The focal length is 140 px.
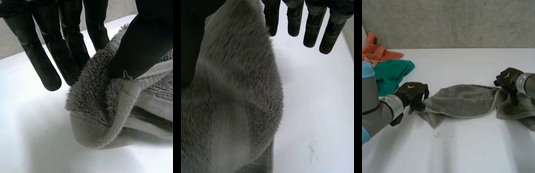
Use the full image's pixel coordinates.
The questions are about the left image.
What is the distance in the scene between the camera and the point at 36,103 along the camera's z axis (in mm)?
258

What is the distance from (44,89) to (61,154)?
15.8cm

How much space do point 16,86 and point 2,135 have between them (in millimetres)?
148

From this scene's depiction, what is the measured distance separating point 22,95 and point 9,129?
92 millimetres

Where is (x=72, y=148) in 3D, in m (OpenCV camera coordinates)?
(-0.018, 0.075, 0.171)

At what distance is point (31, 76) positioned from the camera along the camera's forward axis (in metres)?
0.359

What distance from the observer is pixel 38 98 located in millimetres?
269

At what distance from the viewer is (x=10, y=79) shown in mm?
372

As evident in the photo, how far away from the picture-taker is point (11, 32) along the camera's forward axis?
0.578 metres

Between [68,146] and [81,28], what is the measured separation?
0.680m

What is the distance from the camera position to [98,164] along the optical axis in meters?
0.150

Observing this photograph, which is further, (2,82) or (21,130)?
(2,82)

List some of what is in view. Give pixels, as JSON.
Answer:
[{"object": "towel", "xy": [119, 104]}]

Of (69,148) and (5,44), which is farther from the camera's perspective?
(5,44)

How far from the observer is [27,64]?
44.3 cm

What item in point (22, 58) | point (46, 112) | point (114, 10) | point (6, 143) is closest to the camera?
point (6, 143)

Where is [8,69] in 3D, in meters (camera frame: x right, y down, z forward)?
(-0.242, -0.053, 0.445)

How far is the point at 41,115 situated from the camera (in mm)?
229
